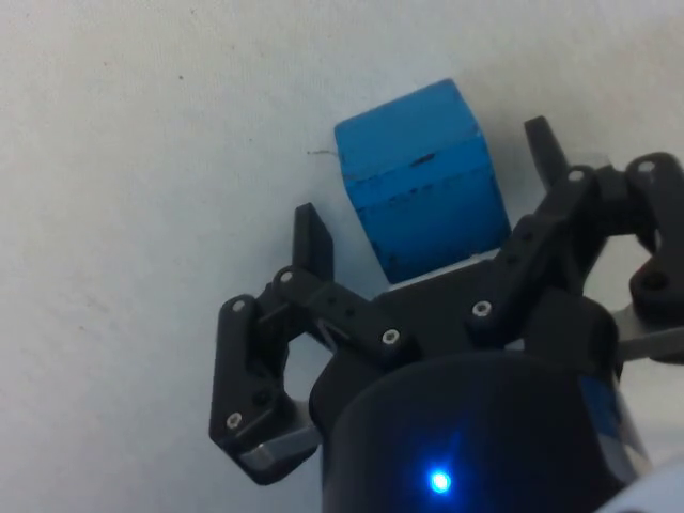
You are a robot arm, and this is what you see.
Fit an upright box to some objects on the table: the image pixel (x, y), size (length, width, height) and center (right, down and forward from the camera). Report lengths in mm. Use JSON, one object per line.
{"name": "blue wooden cube", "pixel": [419, 179], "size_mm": [49, 48, 52], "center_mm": [30, -31, 248]}

